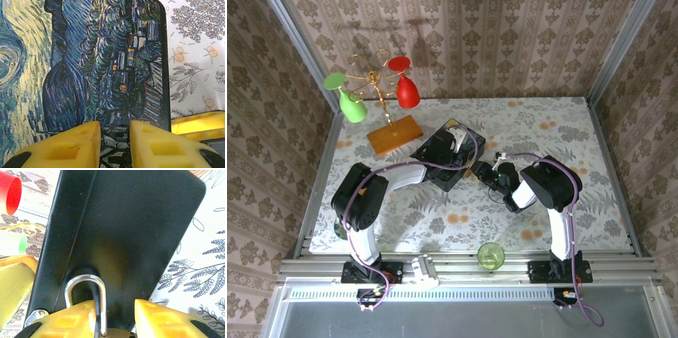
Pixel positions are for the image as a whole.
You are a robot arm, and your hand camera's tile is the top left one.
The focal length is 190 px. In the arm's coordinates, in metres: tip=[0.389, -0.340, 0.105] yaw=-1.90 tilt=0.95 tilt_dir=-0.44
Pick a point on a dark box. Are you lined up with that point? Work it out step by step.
Dark box: pixel (76, 52)
Going straight down, the gripper lands at: (114, 131)
Error right in the picture ~ -0.022 m
Error up in the picture ~ 0.044 m
Picture right, in the arm's axes = (cos(yaw), sin(yaw)) = (cos(-1.90), sin(-1.90)) = (-0.323, -0.946)
Picture up, in the arm's axes = (-sin(yaw), cos(yaw)) = (0.946, -0.323)
Move = error right * picture right + error up * picture up = -0.022 * (-0.323, -0.946) + 0.044 * (0.946, -0.323) = (0.049, 0.007) m
New position = tip + move = (0.389, -0.340) + (0.049, 0.007) = (0.438, -0.333) m
Length of the move = sqrt(0.049**2 + 0.007**2) = 0.049 m
Lined up (within 0.02 m)? 0.049 >= 0.02, so no
